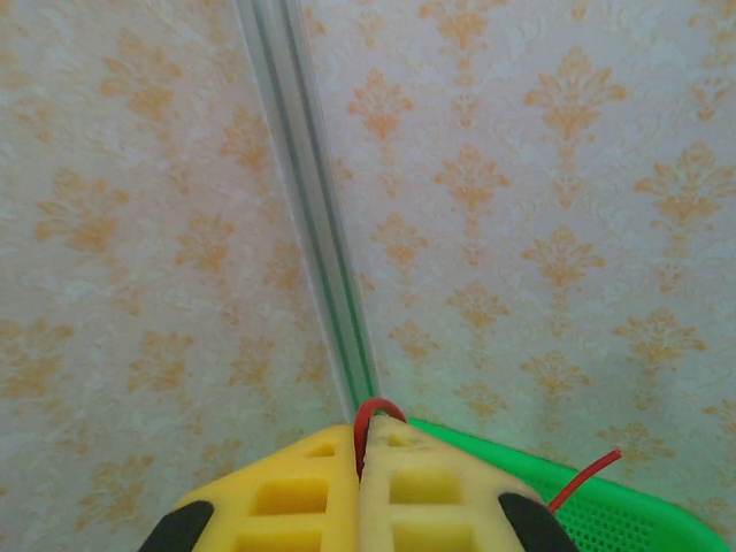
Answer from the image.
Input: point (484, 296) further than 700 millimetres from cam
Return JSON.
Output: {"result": false}
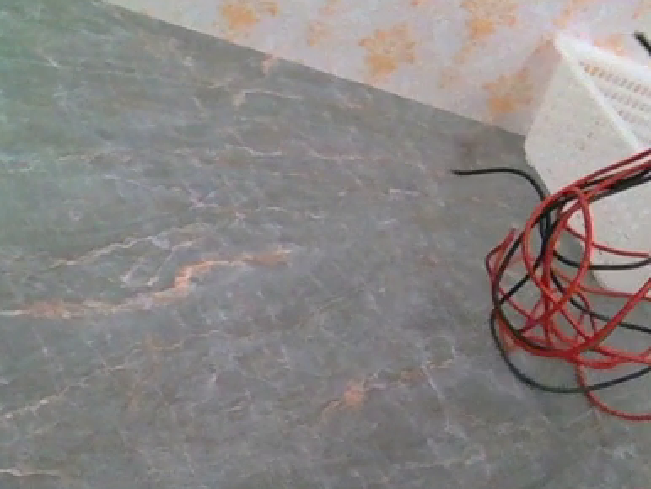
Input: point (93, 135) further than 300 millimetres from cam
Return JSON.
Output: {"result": true}
